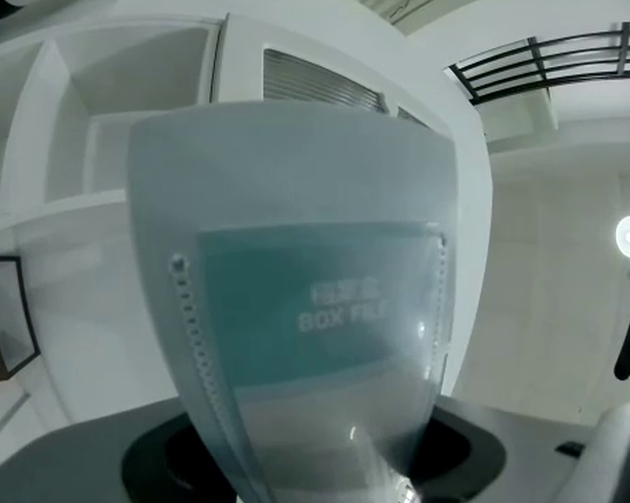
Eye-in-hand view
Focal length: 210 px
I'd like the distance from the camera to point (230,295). 48 millimeters
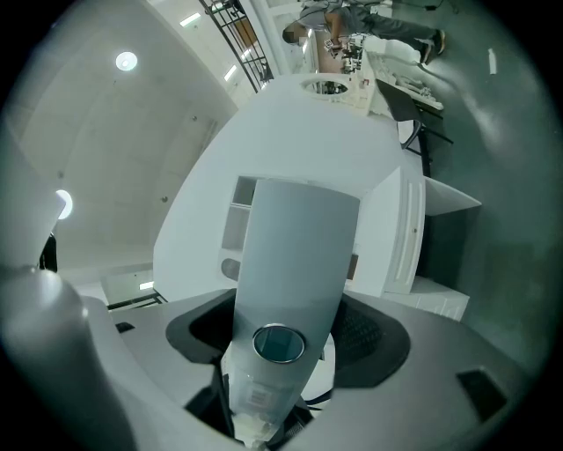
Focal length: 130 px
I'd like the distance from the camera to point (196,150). 3469 millimeters
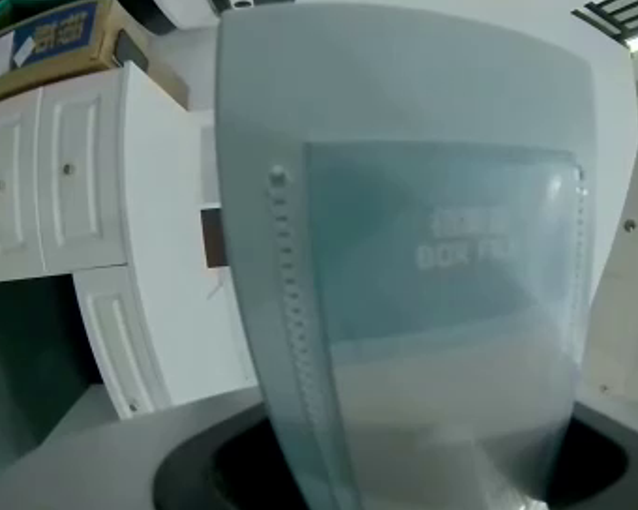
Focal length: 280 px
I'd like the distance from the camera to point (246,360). 1214 millimeters
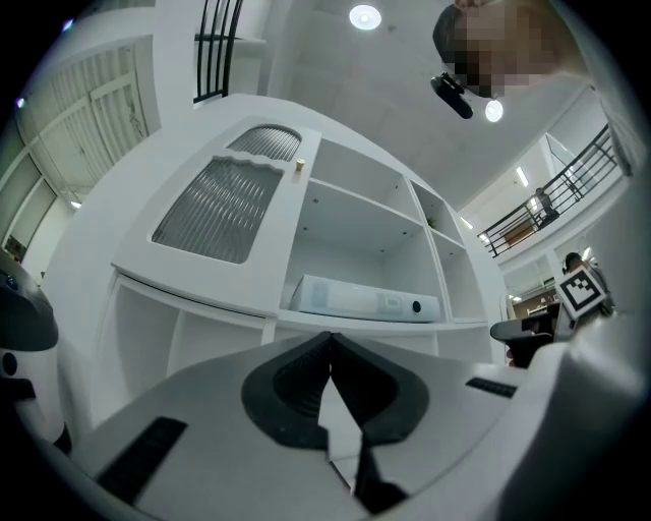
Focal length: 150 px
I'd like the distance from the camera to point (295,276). 478 millimeters
